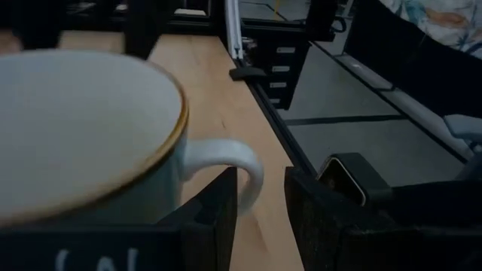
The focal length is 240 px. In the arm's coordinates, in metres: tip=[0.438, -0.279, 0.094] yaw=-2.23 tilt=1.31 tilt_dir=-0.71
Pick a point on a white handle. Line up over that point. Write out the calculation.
White handle: pixel (208, 153)
Where the gripper would land: below the picture
Gap right in the picture ≈ -0.027 m
Gap up in the picture ≈ 0.007 m
Picture right, in the arm's axes = (cos(yaw), sin(yaw)) = (cos(-2.23), sin(-2.23)) = (-0.612, -0.790)
Picture up, in the arm's axes = (-sin(yaw), cos(yaw)) = (0.790, -0.612)
Move = gap right × picture right + gap up × picture up = -0.027 × (-0.612, -0.790) + 0.007 × (0.790, -0.612) = (0.022, 0.017) m
Target = tip + move = (0.438, -0.279) + (0.022, 0.017) = (0.460, -0.262) m
Length of the move = √(0.022² + 0.017²) = 0.028 m
Lined up to begin with (within 0.02 m)? 0.028 ≥ 0.02, so no
